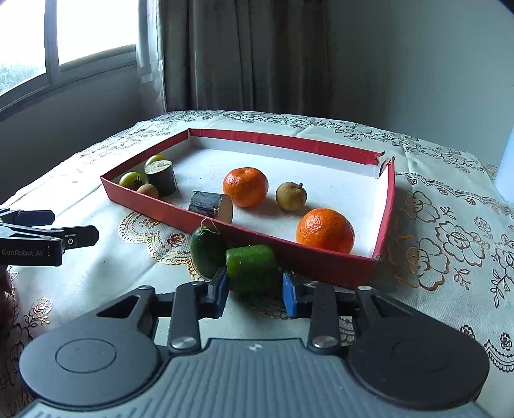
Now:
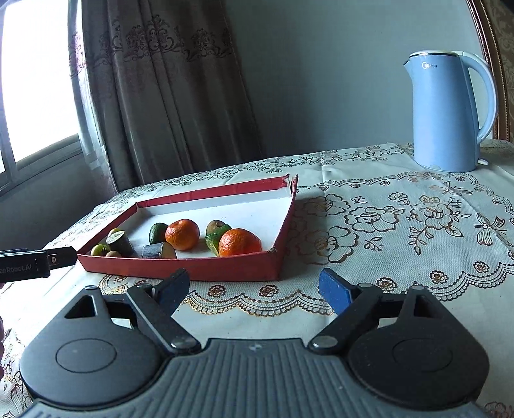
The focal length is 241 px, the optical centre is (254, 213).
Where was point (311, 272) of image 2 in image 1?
[401, 292]
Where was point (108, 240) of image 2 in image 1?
[147, 169]
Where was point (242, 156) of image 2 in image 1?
[306, 109]
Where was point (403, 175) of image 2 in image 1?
[487, 200]
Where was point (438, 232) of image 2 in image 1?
[513, 287]
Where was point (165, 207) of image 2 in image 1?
[223, 143]
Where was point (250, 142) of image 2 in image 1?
[317, 96]
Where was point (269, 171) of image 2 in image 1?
[347, 136]
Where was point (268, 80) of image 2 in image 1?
[353, 41]
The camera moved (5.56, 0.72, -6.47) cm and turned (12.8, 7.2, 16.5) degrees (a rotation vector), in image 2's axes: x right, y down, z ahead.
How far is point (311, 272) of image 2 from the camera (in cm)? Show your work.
In image 1: (401, 292)
Lens distortion: too large to triangulate
Depth ≈ 21.3 cm
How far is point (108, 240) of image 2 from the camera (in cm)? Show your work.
In image 1: (147, 169)
Lens distortion: too large to triangulate
Depth ≈ 30.1 cm
